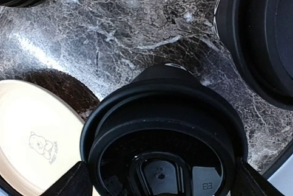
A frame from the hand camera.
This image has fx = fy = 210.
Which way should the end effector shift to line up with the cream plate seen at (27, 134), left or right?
That's left.
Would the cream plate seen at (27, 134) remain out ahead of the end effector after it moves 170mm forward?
no
